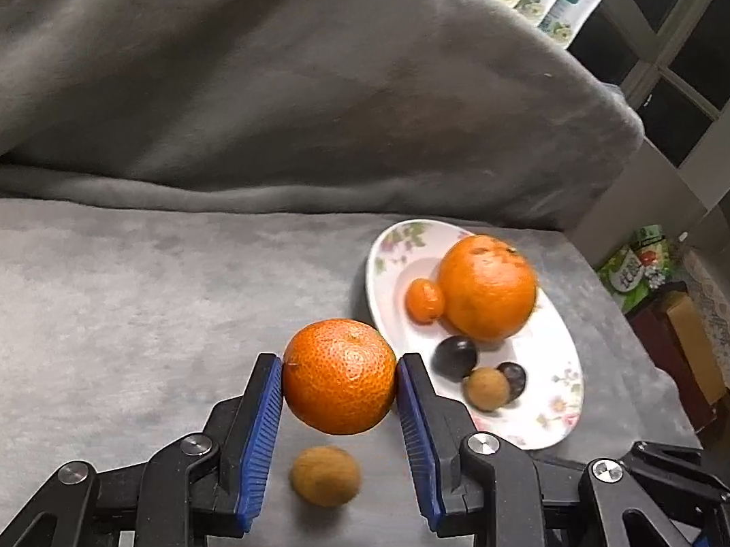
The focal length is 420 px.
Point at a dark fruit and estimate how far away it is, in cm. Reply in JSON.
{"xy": [455, 356], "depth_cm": 23.5}
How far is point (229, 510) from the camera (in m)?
0.07
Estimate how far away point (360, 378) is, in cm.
11.1
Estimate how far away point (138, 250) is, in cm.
21.0
